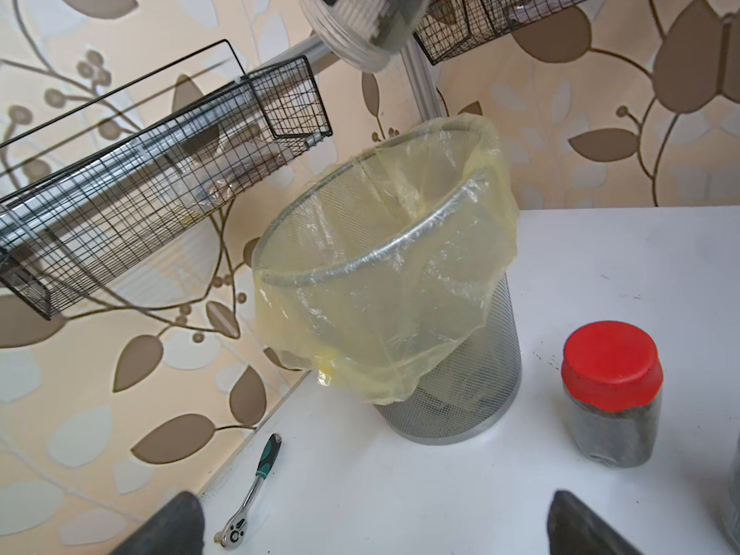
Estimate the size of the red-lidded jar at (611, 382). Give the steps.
Real size: about 13.2 cm
Edges: (602, 463), (618, 321)
Apparent size = sqrt((618 - 602)^2 + (463 - 321)^2) = 143 px
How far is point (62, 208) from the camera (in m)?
0.42
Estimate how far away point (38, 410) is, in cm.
44.3
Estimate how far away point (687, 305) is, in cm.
42.2
